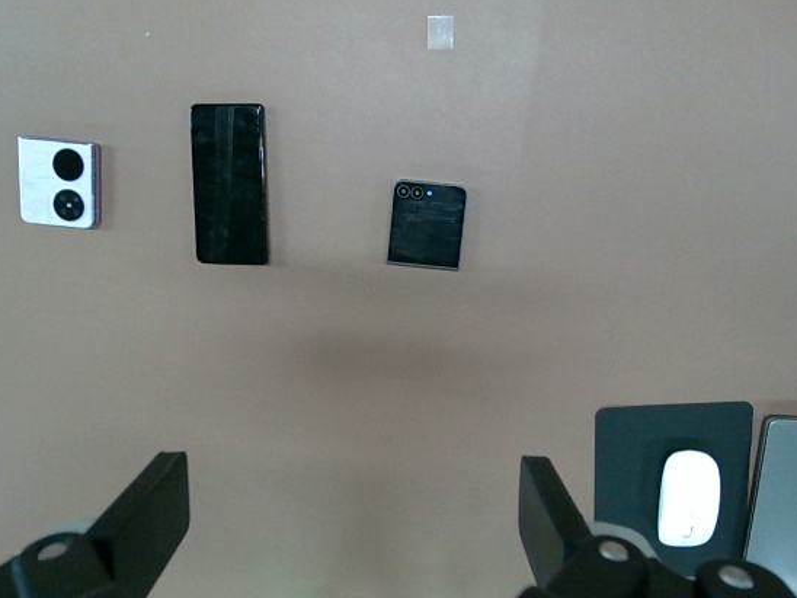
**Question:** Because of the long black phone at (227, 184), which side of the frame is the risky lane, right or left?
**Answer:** left

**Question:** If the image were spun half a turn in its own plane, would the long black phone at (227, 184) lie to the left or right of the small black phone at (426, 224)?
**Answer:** right

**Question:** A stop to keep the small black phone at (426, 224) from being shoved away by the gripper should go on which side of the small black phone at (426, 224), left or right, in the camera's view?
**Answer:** right

